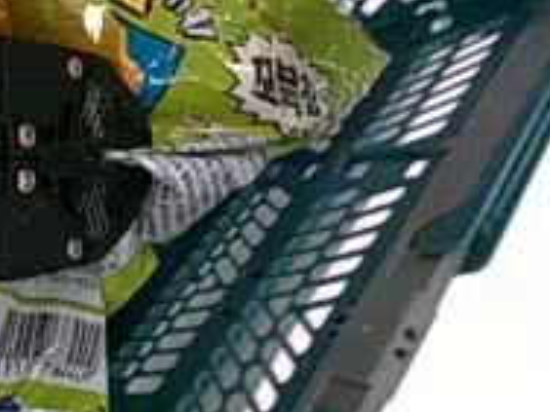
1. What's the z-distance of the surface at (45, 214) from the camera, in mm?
198 millimeters
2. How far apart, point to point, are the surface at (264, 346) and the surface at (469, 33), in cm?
16.9 centimeters
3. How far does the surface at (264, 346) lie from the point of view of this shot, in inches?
8.8 inches
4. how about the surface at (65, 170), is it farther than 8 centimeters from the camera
yes
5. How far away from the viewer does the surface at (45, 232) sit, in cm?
19.8 centimeters
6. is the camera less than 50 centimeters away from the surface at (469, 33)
yes
